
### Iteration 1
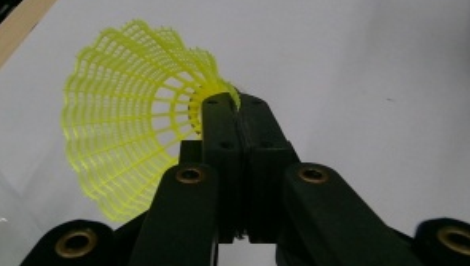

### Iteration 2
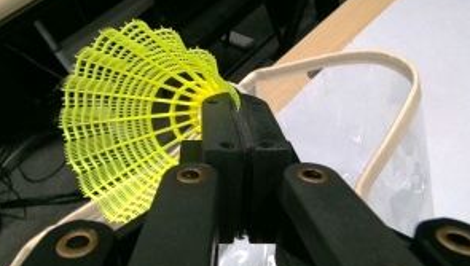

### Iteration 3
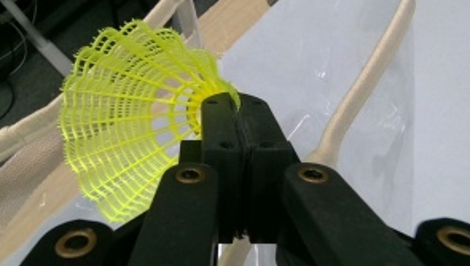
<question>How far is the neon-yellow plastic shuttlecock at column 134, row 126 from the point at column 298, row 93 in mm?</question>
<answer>approximately 250 mm</answer>
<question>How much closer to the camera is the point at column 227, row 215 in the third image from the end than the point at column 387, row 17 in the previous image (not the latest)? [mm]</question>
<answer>499 mm</answer>
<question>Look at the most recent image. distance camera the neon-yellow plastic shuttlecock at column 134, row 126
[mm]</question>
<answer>approximately 162 mm</answer>
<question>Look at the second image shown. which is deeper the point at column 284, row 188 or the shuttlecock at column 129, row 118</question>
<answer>the shuttlecock at column 129, row 118</answer>
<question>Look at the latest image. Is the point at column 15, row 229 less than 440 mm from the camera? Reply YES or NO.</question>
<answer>YES</answer>
